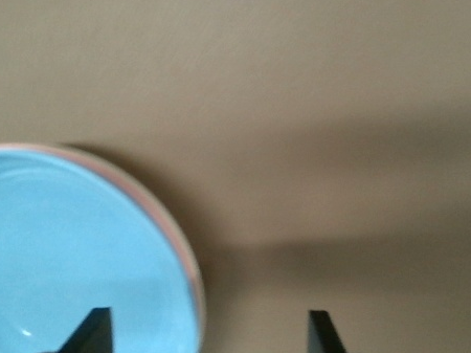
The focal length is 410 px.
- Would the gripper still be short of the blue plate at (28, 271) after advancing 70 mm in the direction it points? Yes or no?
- Yes
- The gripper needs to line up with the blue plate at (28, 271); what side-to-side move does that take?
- The left/right gap between the gripper fingers and the blue plate at (28, 271) measures 12.6 cm to the left.
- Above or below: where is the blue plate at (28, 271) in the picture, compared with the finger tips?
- In the picture, the blue plate at (28, 271) is above the finger tips.
